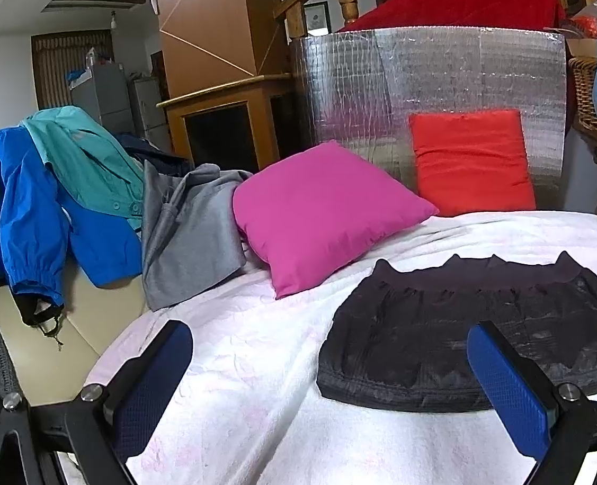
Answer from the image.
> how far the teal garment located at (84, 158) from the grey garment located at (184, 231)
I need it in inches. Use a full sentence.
The segment joining the teal garment located at (84, 158) and the grey garment located at (184, 231) has a length of 12.9in.
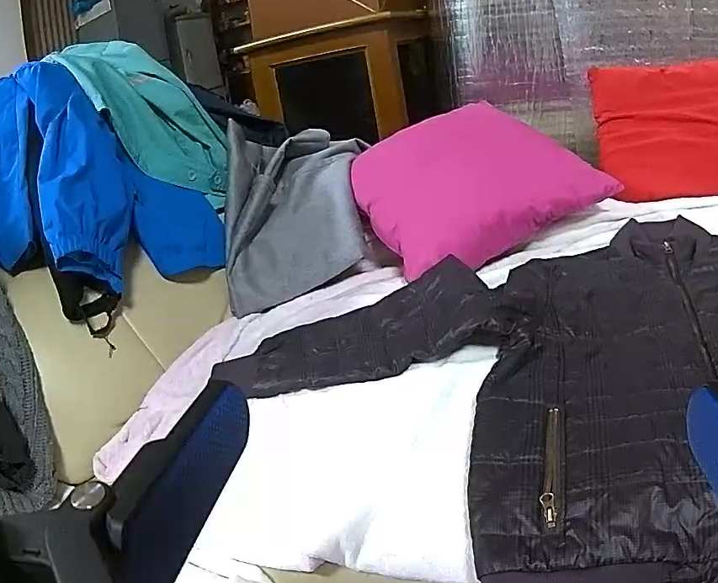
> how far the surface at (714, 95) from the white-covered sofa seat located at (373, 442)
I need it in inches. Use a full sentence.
The segment joining the surface at (714, 95) and the white-covered sofa seat located at (373, 442) has a length of 43.0in.
